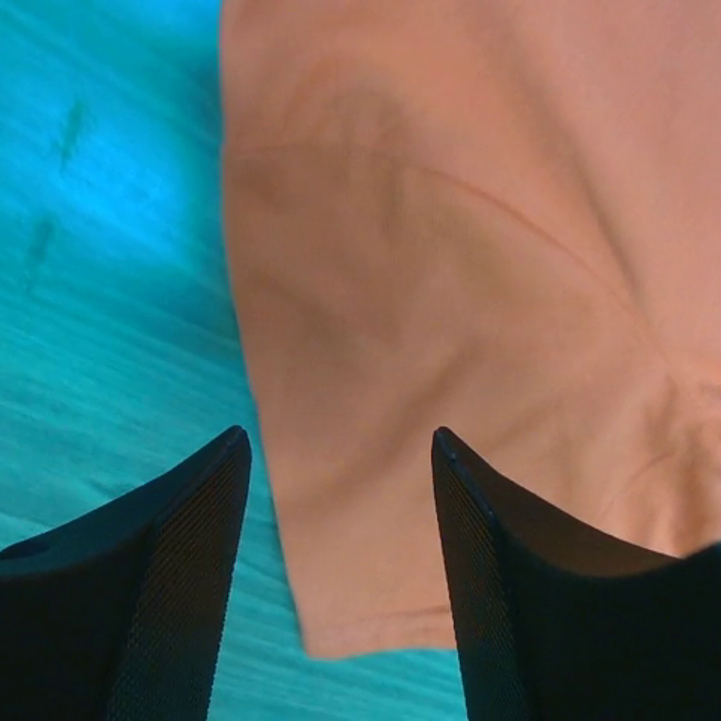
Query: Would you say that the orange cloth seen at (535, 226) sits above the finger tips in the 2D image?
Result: yes
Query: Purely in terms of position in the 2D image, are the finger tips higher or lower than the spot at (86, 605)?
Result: higher
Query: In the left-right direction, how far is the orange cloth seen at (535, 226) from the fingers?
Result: right: 55 mm
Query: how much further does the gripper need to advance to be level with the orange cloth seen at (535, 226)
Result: 54 mm
